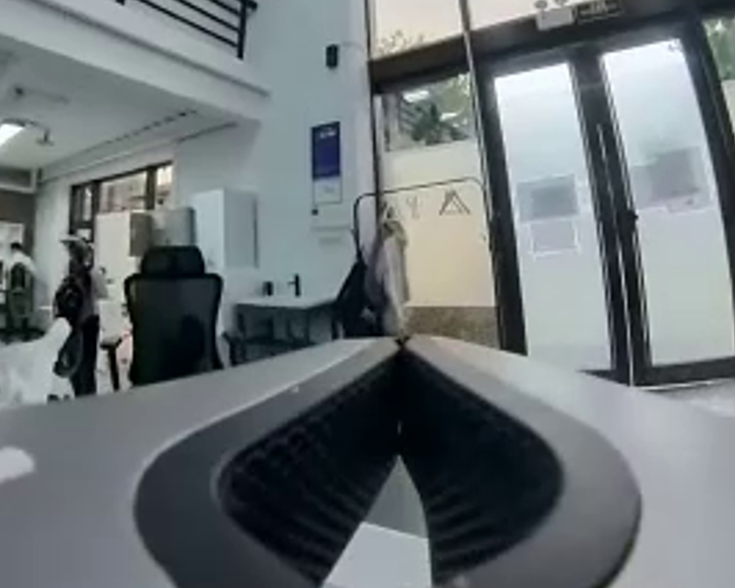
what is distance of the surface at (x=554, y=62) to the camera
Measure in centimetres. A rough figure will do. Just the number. 234
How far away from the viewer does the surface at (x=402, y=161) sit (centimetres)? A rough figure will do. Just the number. 304
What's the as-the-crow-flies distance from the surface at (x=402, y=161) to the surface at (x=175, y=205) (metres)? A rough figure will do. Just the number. 2.41
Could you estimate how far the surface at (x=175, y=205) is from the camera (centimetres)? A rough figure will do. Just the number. 400
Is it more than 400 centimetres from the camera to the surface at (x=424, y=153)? No
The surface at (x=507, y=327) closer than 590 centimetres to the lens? Yes
